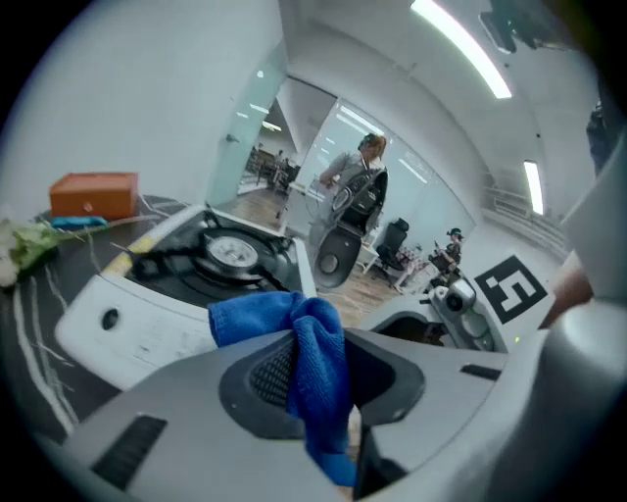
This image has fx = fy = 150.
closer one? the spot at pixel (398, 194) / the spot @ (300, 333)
The spot @ (300, 333), by the look of it.
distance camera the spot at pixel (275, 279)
About 0.176 m.
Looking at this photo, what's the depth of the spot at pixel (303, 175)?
I'd say 2.287 m.
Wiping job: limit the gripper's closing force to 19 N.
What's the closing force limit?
19 N
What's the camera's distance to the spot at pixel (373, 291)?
It's roughly 2.159 m from the lens.
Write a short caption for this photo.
A gripper holds a blue cloth beside a portable stove in a bright, glass-walled room.
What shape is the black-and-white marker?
The black-and-white marker is square.
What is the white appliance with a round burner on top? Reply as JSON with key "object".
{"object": "gas stove"}
